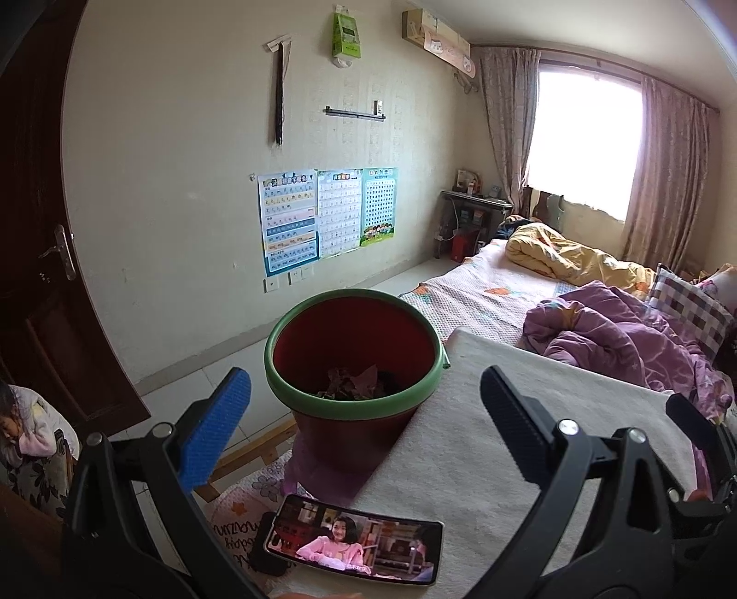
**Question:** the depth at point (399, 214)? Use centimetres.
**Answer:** around 225.2 centimetres

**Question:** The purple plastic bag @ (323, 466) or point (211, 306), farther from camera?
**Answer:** point (211, 306)

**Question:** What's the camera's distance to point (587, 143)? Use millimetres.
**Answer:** around 1754 millimetres

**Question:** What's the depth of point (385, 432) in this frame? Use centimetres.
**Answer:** around 31.5 centimetres

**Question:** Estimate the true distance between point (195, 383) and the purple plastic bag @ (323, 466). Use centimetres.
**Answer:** around 120.3 centimetres

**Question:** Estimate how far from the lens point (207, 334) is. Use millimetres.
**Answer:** around 1351 millimetres

